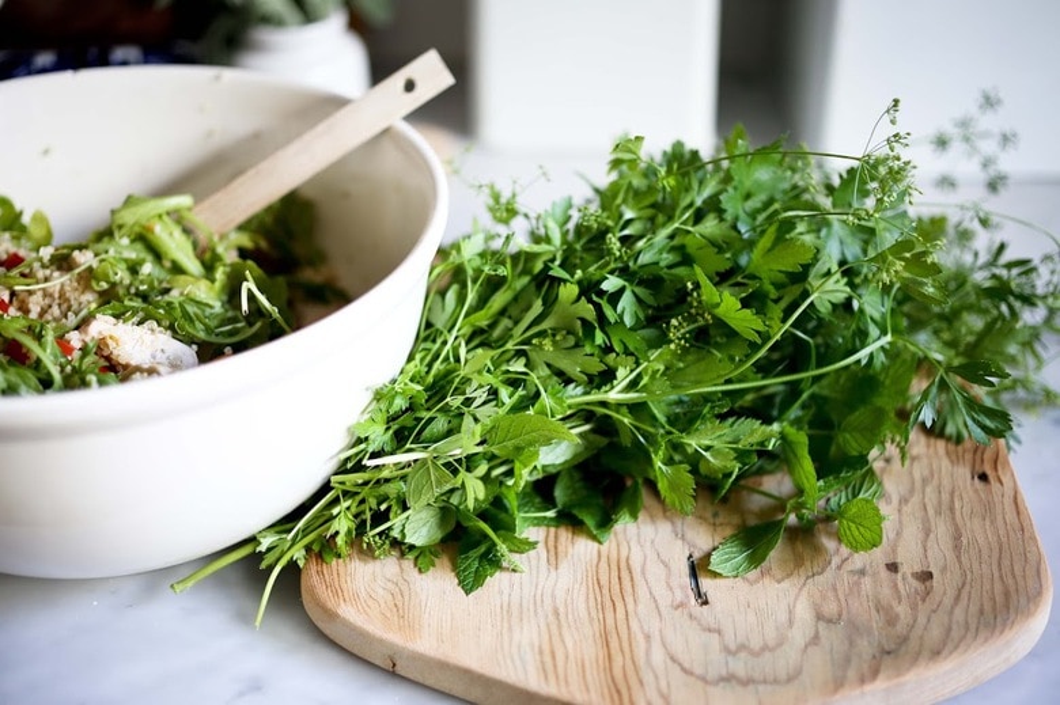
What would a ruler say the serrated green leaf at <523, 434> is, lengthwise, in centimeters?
3.8 cm
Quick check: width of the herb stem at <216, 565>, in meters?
0.005 m
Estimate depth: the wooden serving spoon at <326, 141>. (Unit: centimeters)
81.4 cm
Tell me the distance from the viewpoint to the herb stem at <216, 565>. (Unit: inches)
28.9 in
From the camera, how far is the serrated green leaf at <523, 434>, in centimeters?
72.0 cm
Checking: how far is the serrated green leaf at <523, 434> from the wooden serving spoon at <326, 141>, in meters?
0.188 m
